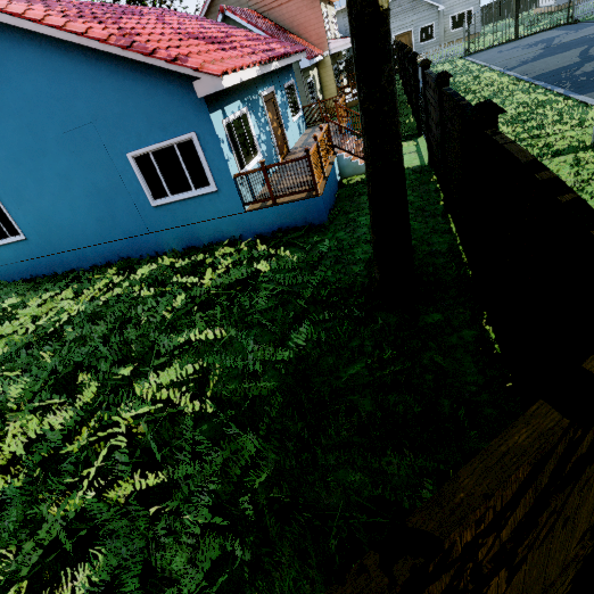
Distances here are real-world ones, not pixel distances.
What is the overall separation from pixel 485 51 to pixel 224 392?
112 feet

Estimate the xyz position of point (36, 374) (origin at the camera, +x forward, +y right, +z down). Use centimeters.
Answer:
(716, -542, 162)

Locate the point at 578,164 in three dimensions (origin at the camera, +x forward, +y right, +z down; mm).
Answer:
(8393, 6053, -2873)

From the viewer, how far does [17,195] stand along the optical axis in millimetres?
10095

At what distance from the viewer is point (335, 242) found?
7.93 m

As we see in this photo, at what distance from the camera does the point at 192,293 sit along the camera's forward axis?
25.4 ft

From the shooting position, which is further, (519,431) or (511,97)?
(511,97)

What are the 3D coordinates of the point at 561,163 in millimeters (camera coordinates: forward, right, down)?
(8571, 5825, -2969)

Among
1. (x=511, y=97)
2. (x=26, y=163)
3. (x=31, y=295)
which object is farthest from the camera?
(x=511, y=97)

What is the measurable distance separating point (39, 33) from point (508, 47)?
3048 centimetres

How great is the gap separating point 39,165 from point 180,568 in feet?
34.5

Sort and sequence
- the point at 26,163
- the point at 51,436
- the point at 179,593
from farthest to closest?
the point at 26,163, the point at 51,436, the point at 179,593

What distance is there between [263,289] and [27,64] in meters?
7.66

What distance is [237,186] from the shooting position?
891 centimetres

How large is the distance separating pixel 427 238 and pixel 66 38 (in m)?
8.46

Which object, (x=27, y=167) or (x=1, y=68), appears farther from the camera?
(x=27, y=167)

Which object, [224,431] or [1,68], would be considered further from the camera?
[1,68]

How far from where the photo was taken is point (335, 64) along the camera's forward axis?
2374 centimetres

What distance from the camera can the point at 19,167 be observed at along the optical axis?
9.55m

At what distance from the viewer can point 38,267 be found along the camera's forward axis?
1167 centimetres

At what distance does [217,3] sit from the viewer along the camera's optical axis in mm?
21408

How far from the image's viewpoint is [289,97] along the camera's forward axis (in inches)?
583

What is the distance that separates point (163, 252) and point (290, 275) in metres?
5.08
